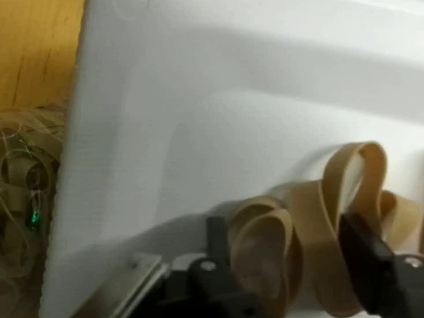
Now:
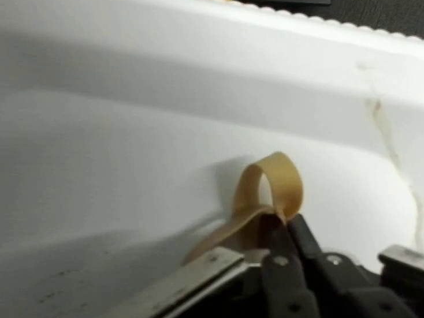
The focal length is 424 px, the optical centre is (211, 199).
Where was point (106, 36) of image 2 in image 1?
[313, 36]
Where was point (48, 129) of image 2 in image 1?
[244, 125]
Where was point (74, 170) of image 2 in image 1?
[265, 165]
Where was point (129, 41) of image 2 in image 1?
[335, 42]
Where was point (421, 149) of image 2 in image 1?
out of view
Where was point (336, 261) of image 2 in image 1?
on the gripper
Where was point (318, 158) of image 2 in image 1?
out of view
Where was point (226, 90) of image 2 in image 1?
out of view
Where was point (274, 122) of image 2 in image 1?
out of view
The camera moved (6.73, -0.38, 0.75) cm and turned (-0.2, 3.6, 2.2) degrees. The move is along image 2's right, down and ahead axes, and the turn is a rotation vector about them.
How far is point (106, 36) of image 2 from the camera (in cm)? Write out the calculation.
Same point in image 1: (313, 36)
Lens distortion: small
Corrected for the turn = (313, 36) rotated by (0.2, -3.6, -2.2) degrees = (279, 33)
Shift in x = 279 - 106 = 173 px
Pixels from centre = 279 - 211 = 68 px
Depth = (focal length * move right - pixels from centre * move ahead) / shift = (424 * 6.73 - 68 * 0.75) / 173 = (2853.52 - 51) / 173 = 2802.52 / 173 = 16.2 cm
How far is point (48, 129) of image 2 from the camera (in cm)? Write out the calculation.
Same point in image 1: (244, 125)
Lens distortion: small
Corrected for the turn = (244, 125) rotated by (0.2, -3.6, -2.2) degrees = (214, 123)
Shift in x = 214 - 48 = 166 px
Pixels from centre = 214 - 211 = 3 px
Depth = (focal length * move right - pixels from centre * move ahead) / shift = (424 * 6.73 - 3 * 0.75) / 166 = (2853.52 - 2.25) / 166 = 2851.27 / 166 = 17.2 cm
